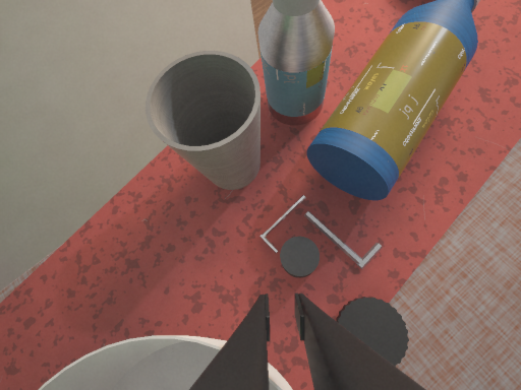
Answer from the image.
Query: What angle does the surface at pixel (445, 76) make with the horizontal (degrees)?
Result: About 44°.
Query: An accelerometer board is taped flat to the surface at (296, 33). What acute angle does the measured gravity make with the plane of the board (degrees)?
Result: About 30°.
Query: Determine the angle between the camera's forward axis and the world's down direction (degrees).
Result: About 19°.
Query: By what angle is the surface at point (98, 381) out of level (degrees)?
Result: About 81°.
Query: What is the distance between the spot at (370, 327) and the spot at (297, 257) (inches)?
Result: About 3 inches.
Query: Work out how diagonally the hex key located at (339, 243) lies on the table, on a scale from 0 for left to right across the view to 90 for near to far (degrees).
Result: About 46°.
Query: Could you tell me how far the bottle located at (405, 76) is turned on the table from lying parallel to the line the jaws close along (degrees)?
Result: About 53°.
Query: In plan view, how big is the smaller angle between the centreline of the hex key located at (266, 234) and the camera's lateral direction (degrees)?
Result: About 43°.
